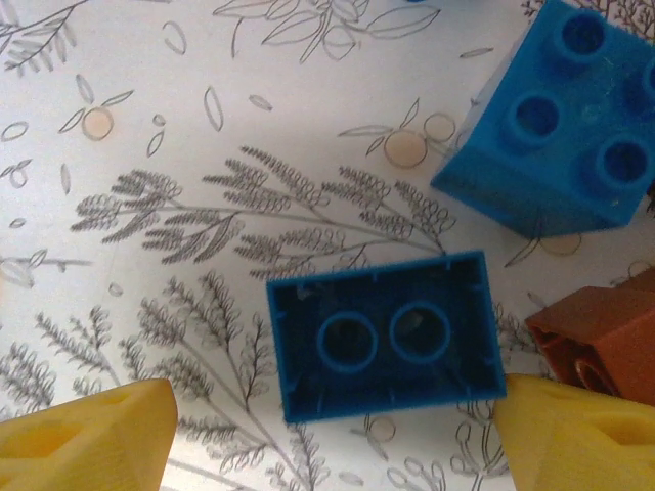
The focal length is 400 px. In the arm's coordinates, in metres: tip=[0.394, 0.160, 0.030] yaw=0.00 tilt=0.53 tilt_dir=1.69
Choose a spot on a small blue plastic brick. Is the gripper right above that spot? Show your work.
Small blue plastic brick: pixel (392, 337)
Going straight down, the gripper lands at: (335, 397)
Gap right in the image ~ 0.013 m
Gap up in the image ~ 0.014 m
Image right, in the arm's axes = (cos(yaw), sin(yaw)) = (cos(0.00), sin(0.00)) = (1.000, 0.000)
Image up, in the arm's axes = (-sin(yaw), cos(yaw)) = (0.000, 1.000)
Move = gap right * image right + gap up * image up = 0.013 * (1.000, 0.000) + 0.014 * (0.000, 1.000) = (0.013, 0.014) m
Target = tip + move = (0.394, 0.160) + (0.013, 0.014) = (0.407, 0.174) m
Distance to move = sqrt(0.013**2 + 0.014**2) = 0.019 m
Lined up (within 0.02 m)? 0.019 < 0.02, so yes
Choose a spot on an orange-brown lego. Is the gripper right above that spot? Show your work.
Orange-brown lego: pixel (595, 335)
Going straight down, the gripper lands at: (335, 397)
Gap right in the image ~ 0.053 m
Gap up in the image ~ 0.015 m
Image right, in the arm's axes = (cos(yaw), sin(yaw)) = (cos(0.00), sin(0.00)) = (1.000, 0.000)
Image up, in the arm's axes = (-sin(yaw), cos(yaw)) = (0.000, 1.000)
Move = gap right * image right + gap up * image up = 0.053 * (1.000, 0.000) + 0.015 * (0.000, 1.000) = (0.053, 0.015) m
Target = tip + move = (0.394, 0.160) + (0.053, 0.015) = (0.447, 0.175) m
Distance to move = sqrt(0.053**2 + 0.015**2) = 0.055 m
Lined up (within 0.02 m)? 0.055 >= 0.02, so no
